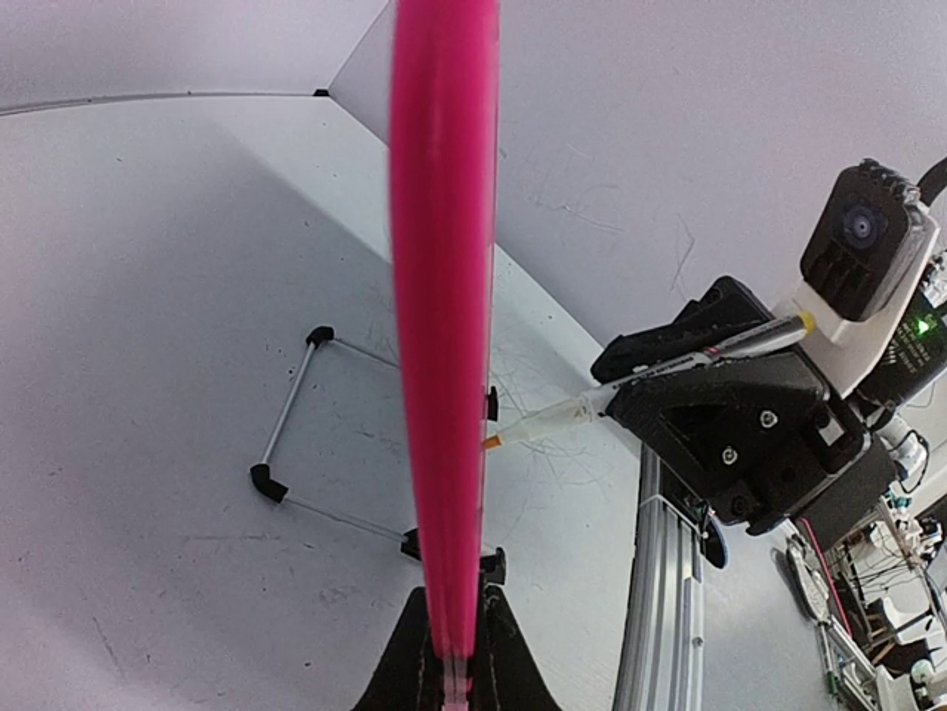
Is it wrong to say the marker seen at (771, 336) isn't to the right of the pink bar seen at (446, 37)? yes
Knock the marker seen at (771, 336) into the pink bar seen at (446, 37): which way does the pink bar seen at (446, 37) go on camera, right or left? left
